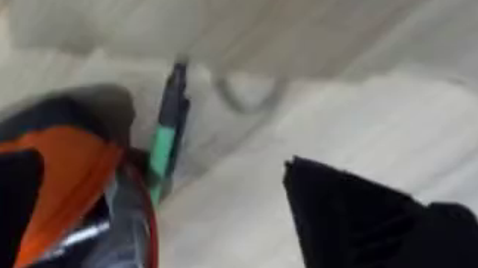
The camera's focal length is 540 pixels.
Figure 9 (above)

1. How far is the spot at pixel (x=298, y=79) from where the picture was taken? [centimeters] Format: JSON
{"estimate_cm": 27.1}
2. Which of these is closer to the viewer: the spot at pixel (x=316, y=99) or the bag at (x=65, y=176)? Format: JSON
{"estimate": "bag at (x=65, y=176)"}
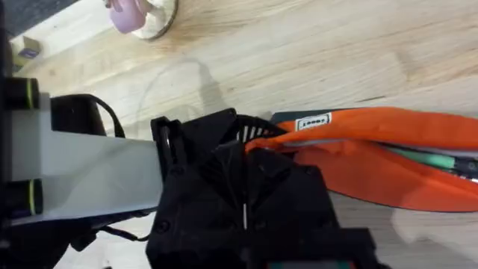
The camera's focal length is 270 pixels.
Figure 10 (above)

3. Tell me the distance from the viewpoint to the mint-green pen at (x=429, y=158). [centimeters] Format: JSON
{"estimate_cm": 24.5}
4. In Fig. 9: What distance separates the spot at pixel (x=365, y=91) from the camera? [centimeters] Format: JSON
{"estimate_cm": 27.8}
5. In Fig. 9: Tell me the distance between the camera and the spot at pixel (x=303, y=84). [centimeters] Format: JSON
{"estimate_cm": 27.3}
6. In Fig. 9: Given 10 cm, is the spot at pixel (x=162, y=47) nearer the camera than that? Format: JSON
{"estimate": false}
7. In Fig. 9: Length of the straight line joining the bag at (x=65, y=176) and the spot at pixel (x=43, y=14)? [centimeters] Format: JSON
{"estimate_cm": 7.8}
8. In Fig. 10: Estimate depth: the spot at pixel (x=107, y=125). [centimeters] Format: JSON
{"estimate_cm": 46.5}
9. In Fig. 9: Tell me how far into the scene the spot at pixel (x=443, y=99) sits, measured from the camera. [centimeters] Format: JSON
{"estimate_cm": 28.3}
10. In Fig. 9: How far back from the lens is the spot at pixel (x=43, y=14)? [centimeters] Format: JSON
{"estimate_cm": 24.1}
